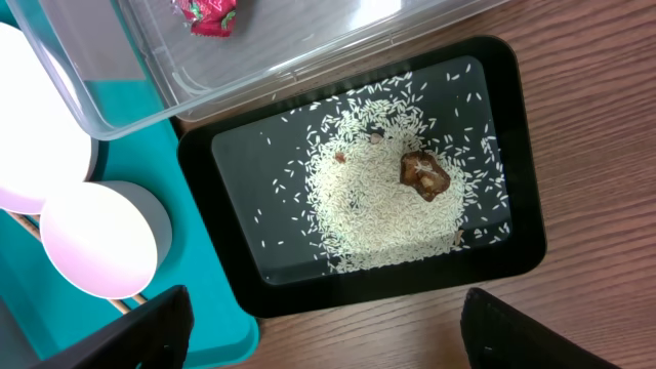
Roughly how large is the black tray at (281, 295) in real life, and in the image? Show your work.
Real size ≈ 27.2 cm
Opposite edges: (215, 246), (529, 145)
Size in pixels = √((529 − 215)² + (246 − 145)²) = 330 px
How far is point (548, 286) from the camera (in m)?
0.31
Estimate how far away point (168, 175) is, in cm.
33.1
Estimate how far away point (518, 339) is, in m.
0.07
